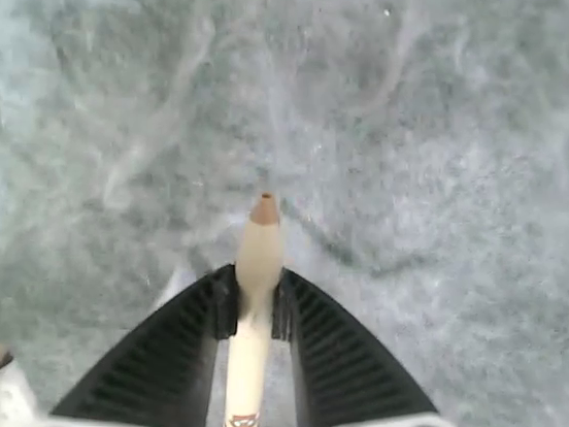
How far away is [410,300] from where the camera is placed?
0.714 ft

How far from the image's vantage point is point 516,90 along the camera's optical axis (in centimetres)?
17.1

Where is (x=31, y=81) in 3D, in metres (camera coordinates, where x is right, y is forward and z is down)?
(-0.093, 0.171, -0.048)

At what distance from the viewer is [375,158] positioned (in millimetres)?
184

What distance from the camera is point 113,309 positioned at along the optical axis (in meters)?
0.222

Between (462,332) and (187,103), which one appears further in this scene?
(462,332)

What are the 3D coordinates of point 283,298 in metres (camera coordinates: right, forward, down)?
(0.000, 0.125, 0.023)

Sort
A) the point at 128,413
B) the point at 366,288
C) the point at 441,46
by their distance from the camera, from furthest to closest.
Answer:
the point at 366,288 → the point at 441,46 → the point at 128,413

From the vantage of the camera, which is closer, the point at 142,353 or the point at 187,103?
the point at 142,353

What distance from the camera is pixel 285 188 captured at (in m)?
0.191

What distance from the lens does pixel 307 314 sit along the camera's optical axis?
116mm

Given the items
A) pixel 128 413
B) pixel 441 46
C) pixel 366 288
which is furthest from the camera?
pixel 366 288

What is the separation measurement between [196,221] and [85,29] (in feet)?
0.272

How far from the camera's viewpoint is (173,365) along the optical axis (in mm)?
95

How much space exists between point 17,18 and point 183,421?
0.492 ft

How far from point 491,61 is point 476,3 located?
21 millimetres

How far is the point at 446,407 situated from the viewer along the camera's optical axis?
251 millimetres

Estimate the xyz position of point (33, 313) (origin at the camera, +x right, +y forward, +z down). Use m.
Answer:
(-0.119, 0.224, 0.047)

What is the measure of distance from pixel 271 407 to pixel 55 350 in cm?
11.5

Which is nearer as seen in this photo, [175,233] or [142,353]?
[142,353]

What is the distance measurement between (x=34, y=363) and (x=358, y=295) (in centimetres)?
16.8

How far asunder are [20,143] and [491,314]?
0.714ft

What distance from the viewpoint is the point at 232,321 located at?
12.7 cm
